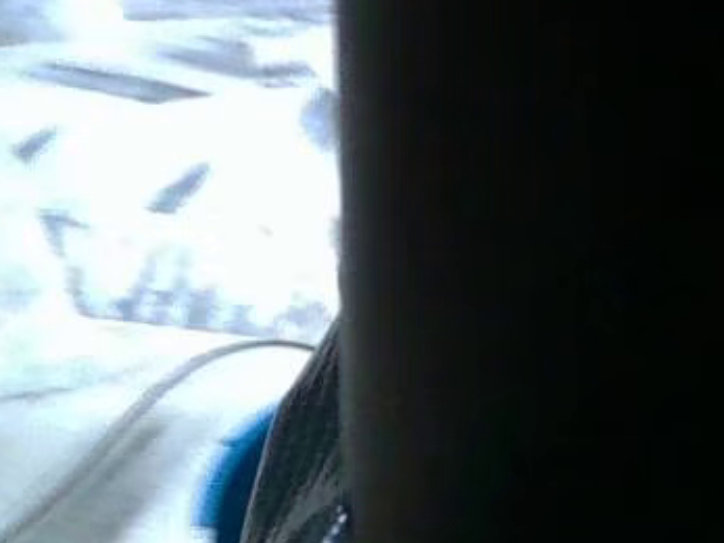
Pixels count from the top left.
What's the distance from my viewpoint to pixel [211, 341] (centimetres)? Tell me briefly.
Maybe 113.1 cm.
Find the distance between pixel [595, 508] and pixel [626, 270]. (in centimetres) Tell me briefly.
About 2.0 cm.
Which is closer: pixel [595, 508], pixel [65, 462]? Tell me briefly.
Pixel [595, 508] is closest.
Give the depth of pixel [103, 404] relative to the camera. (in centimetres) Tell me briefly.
Roughly 105.3 cm from the viewpoint.
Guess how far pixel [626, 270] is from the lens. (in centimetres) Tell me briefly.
Somewhere near 6.6 cm.
